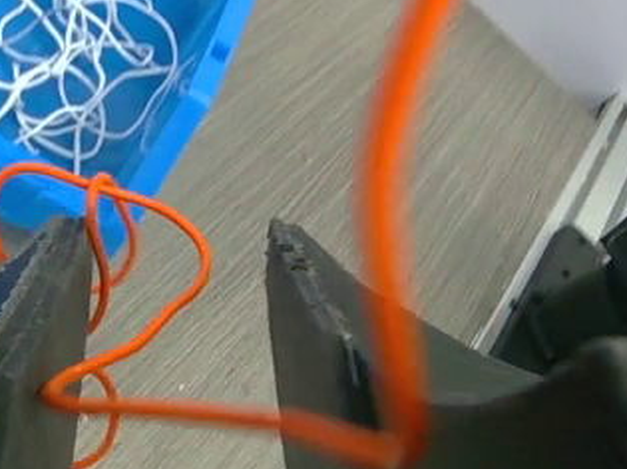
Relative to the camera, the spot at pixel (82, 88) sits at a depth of 39.2cm.
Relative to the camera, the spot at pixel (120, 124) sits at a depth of 39.8cm.
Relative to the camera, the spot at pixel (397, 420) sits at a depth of 6.6cm.
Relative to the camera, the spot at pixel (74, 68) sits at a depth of 38.1cm.
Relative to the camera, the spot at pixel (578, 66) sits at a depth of 72.6cm.
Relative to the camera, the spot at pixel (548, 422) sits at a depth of 4.5cm.
